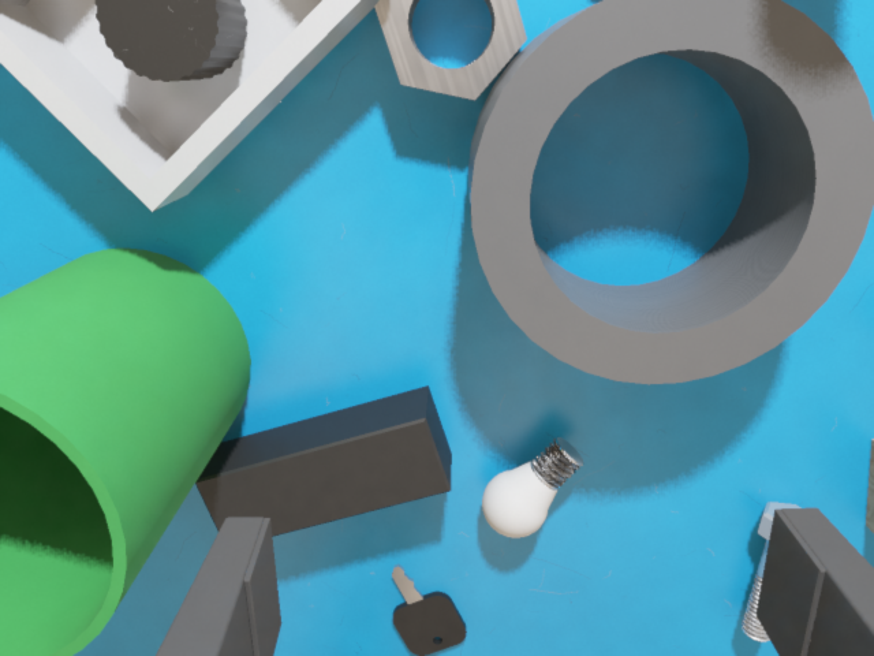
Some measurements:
Q: Along the gripper's pointing direction, would the cap lie beyond a 10 inches advance?
A: Nope.
Q: Which direction, up or down in its own view, must the hand go to point right at the nut? Reply in plain English.
A: Going by the hand-eye camera, the hand must shift toward the nut up.
Q: Does the hand's line of travel pass the block @ (332, 465) at a distance of 1.4 inches or less?
A: Nope.
